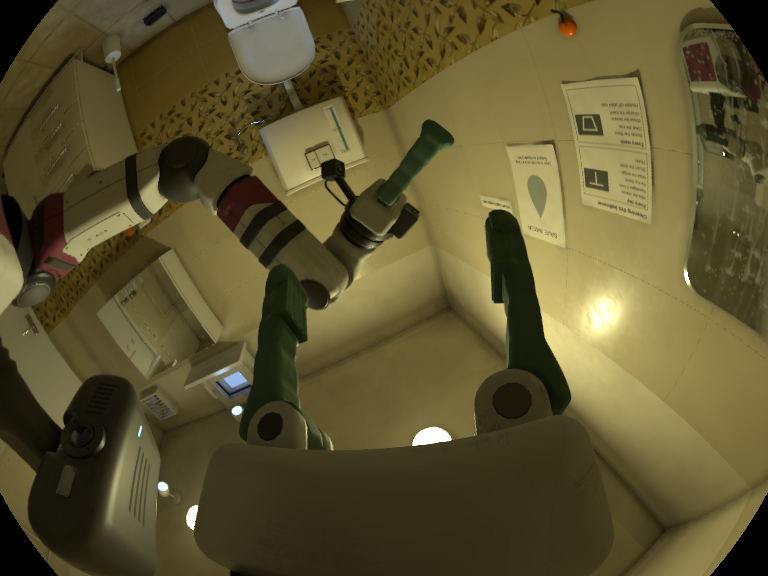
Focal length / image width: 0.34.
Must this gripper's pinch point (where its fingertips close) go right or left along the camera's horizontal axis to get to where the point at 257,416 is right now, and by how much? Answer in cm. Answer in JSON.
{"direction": "left", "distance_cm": 4.0}

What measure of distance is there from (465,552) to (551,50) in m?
0.660

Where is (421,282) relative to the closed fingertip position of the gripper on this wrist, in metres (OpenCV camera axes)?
(0.233, -0.019, 1.497)

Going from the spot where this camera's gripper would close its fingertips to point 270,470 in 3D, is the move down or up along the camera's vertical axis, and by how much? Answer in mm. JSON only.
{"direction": "down", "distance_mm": 53}

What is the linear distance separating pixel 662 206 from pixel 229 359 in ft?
6.008

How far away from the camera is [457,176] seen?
36.40 inches

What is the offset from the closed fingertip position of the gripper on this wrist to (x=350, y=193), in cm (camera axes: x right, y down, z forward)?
(-4.4, -10.2, 17.6)

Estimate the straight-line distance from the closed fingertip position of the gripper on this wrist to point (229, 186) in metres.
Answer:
0.231

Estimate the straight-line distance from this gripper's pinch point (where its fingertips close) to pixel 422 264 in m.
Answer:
1.473

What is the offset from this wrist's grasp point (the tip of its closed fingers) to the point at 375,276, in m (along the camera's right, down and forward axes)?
(-0.052, -0.052, 1.391)

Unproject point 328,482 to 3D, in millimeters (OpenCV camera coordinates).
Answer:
(-10, 35, 37)

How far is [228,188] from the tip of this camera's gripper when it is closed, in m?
0.230

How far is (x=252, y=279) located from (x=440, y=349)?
1.134m

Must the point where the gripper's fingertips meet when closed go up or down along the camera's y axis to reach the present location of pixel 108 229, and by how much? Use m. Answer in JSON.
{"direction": "up", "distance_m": 0.055}

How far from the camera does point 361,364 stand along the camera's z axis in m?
1.588

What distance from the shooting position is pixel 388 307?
163.5cm

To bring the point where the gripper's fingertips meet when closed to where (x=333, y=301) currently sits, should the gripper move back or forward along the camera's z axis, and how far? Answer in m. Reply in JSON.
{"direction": "forward", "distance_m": 0.182}

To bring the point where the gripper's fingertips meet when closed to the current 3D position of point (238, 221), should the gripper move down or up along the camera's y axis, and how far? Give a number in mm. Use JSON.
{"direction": "up", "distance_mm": 60}

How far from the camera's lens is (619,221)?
373 mm

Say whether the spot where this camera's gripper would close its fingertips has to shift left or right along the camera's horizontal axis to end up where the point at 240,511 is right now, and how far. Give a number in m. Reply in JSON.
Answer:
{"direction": "left", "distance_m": 0.031}
